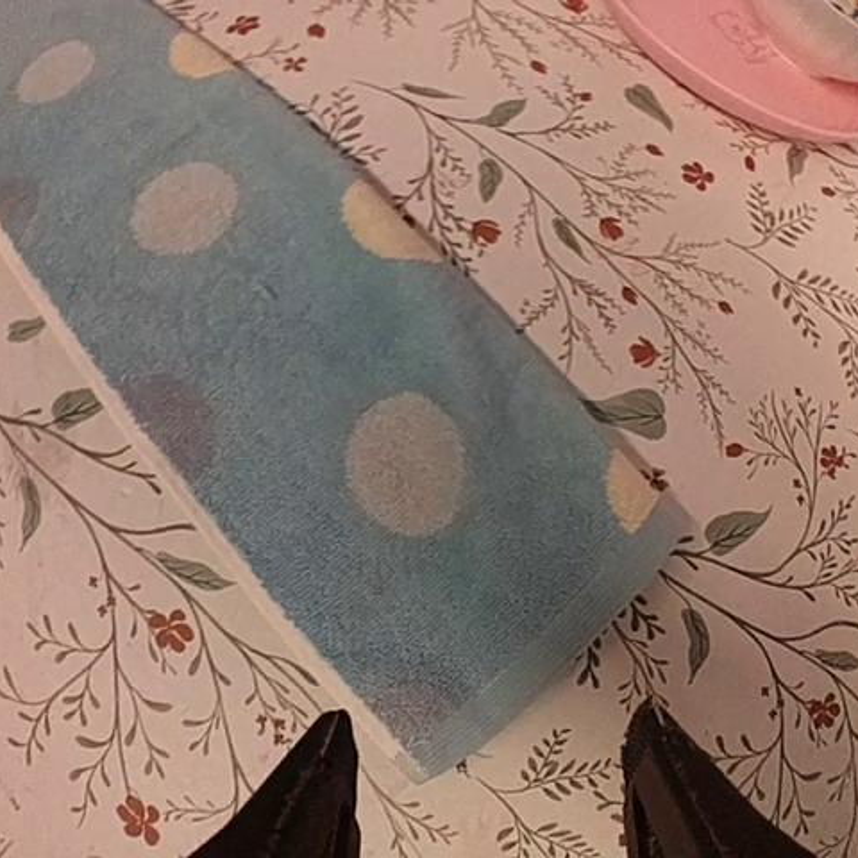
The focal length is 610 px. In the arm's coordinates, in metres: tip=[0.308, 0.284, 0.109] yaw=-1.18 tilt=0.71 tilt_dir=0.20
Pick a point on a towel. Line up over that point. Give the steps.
Towel: at (419, 490)
Where the gripper would land: (443, 664)
Gap right in the image ≈ -0.007 m
Gap up in the image ≈ 0.058 m
Image right, in the arm's axes = (cos(yaw), sin(yaw)) = (cos(-1.18), sin(-1.18)) = (0.381, -0.925)
Image up, in the arm's axes = (-sin(yaw), cos(yaw)) = (0.925, 0.381)
Move = gap right * image right + gap up * image up = -0.007 * (0.381, -0.925) + 0.058 * (0.925, 0.381) = (0.051, 0.029) m
Goal = tip + move = (0.308, 0.284) + (0.051, 0.029) = (0.359, 0.313) m
Length of the move = sqrt(0.051^2 + 0.029^2) = 0.059 m
Already lined up (within 0.02 m)? 0.059 >= 0.02, so no
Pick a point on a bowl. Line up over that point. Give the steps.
Bowl: at (812, 34)
Where the gripper would land: (443, 664)
Gap right in the image ≈ 0.187 m
Gap up in the image ≈ 0.282 m
Image right, in the arm's axes = (cos(yaw), sin(yaw)) = (cos(-1.18), sin(-1.18)) = (0.381, -0.925)
Image up, in the arm's axes = (-sin(yaw), cos(yaw)) = (0.925, 0.381)
Move = gap right * image right + gap up * image up = 0.187 * (0.381, -0.925) + 0.282 * (0.925, 0.381) = (0.332, -0.066) m
Goal = tip + move = (0.308, 0.284) + (0.332, -0.066) = (0.640, 0.218) m
Length of the move = sqrt(0.332^2 + (-0.066)^2) = 0.338 m
Already lined up (within 0.02 m)? 0.338 >= 0.02, so no
